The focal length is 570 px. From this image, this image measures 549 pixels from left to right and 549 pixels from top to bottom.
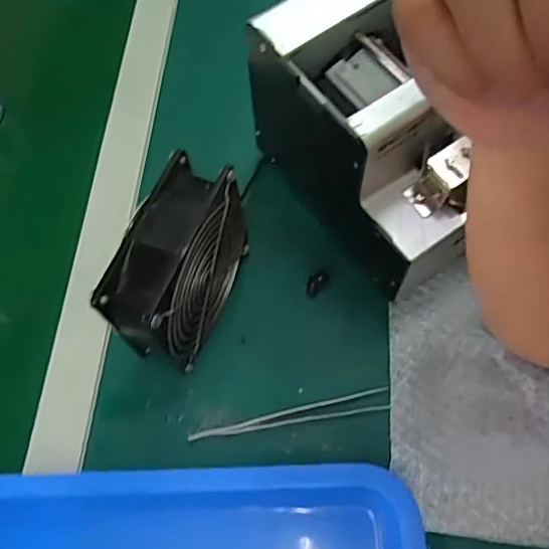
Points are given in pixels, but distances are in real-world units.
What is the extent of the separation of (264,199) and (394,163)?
12.8 centimetres

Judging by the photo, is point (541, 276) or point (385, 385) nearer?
point (541, 276)

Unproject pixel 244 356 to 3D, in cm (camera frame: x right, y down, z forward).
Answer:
(-2.2, 6.1, 42.8)

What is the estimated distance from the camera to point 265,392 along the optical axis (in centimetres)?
42.0

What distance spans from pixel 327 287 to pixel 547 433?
185 mm

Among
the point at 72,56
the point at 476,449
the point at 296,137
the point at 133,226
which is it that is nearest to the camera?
the point at 133,226

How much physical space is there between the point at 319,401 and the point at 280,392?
30mm

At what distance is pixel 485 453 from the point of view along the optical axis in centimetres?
39.1

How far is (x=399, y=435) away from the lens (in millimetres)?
396

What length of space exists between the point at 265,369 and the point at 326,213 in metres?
0.14

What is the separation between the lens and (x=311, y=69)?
0.38 metres

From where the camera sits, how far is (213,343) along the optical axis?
0.43 m

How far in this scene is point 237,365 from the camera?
42.6 centimetres

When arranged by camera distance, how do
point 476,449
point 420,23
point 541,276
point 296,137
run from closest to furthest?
point 420,23
point 541,276
point 476,449
point 296,137

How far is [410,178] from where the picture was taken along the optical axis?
0.39m

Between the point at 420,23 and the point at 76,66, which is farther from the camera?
the point at 76,66

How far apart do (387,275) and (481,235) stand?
0.17m

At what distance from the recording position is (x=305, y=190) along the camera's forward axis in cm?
47.1

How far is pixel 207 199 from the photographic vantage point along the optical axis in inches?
14.44

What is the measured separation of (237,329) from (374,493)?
0.15m

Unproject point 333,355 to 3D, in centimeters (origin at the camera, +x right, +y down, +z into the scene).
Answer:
(4.4, 6.1, 43.0)

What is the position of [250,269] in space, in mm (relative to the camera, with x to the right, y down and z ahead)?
(-19, -4, 455)

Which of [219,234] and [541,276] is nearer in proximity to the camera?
[541,276]
